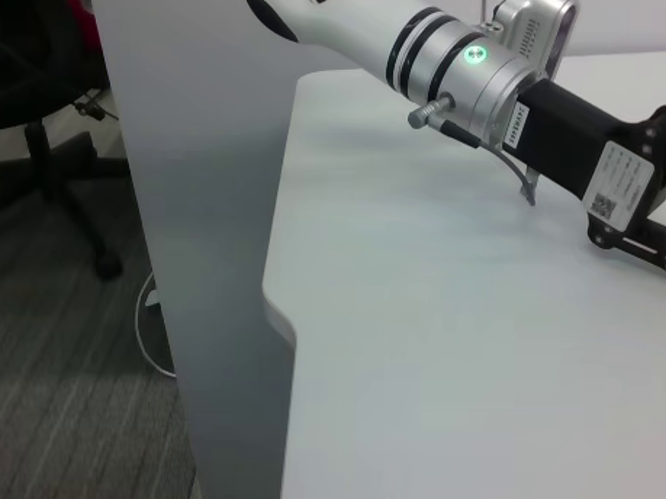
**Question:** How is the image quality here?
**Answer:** The photo is brightly lit over the table but a little soft, and the left side is darker.

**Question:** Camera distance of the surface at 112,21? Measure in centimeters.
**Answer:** about 88.7 centimetres

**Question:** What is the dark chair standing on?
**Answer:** A grey carpeted floor

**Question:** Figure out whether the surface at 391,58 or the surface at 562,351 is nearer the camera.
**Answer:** the surface at 562,351

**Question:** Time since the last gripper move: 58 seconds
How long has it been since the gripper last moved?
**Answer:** It has been 58 seconds since the gripper last moved.

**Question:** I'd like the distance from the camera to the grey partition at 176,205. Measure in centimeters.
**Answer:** about 100.5 centimetres

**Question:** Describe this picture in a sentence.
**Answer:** A white and silver robot arm with a black gripper reaches over an empty stretch of white table beside a grey panel, with a dark office chair on the carpet to the left.

